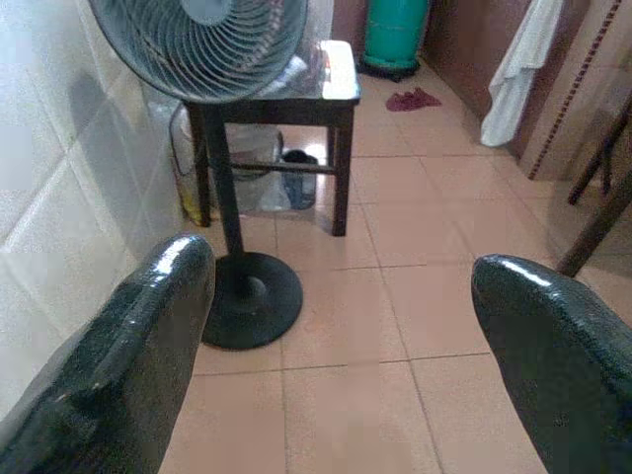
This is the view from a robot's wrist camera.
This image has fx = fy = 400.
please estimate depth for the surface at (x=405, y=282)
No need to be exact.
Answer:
~100 centimetres.
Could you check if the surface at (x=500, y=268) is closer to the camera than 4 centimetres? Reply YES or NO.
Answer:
NO.
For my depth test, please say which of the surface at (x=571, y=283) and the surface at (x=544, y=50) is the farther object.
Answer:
The surface at (x=544, y=50).
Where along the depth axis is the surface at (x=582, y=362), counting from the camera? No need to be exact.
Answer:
~6 centimetres.
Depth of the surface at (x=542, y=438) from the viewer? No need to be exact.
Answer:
~8 centimetres.
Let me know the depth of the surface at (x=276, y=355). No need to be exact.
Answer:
~85 centimetres.
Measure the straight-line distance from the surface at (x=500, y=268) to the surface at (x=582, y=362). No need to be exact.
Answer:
~3 centimetres.
